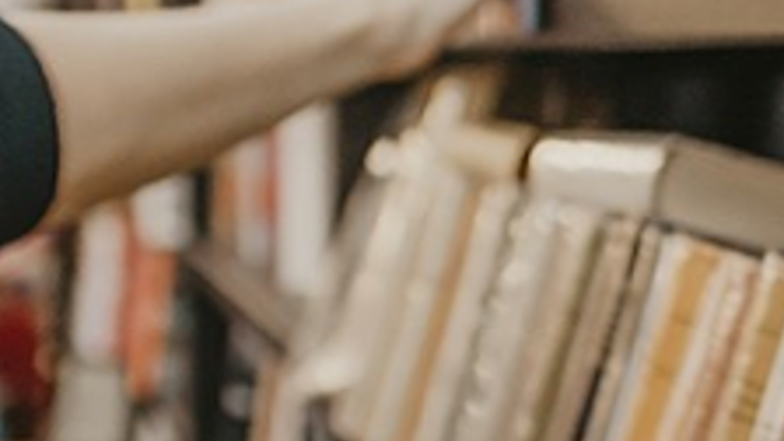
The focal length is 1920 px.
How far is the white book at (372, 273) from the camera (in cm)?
150.7
